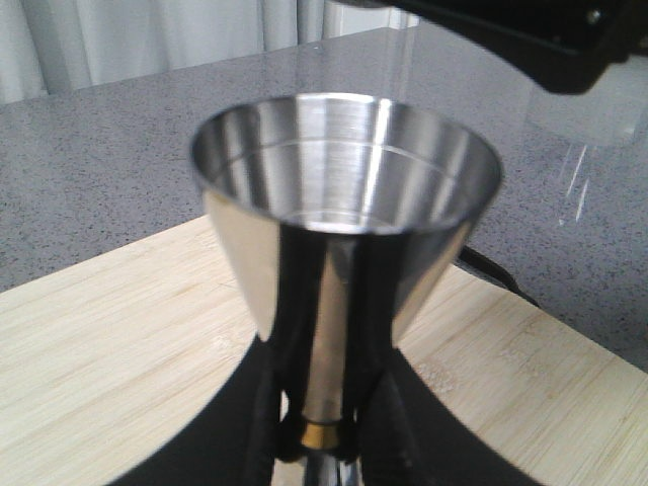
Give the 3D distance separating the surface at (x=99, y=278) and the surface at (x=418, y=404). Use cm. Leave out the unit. 25.2
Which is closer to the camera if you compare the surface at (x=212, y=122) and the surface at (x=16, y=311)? surface at (x=212, y=122)
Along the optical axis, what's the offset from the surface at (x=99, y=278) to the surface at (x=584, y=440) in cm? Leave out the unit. -6.9
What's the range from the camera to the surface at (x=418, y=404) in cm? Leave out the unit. 7.9
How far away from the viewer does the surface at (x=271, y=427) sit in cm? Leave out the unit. 7.6
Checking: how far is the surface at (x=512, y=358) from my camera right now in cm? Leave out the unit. 25.1
